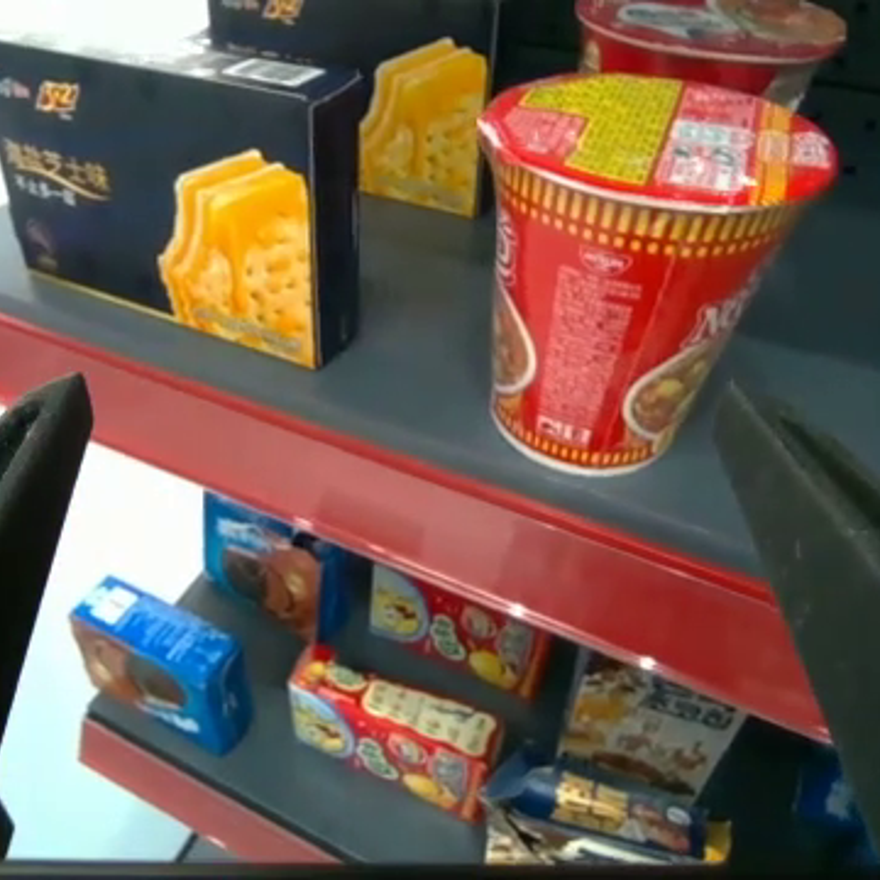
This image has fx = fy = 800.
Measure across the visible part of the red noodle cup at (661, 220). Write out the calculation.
Real size: about 11.5 cm
Edges: (655, 79), (672, 441)
Apparent size = sqrt((672 - 655)^2 + (441 - 79)^2) = 362 px
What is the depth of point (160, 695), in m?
0.626
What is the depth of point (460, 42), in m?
0.369
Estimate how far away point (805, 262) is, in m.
0.376
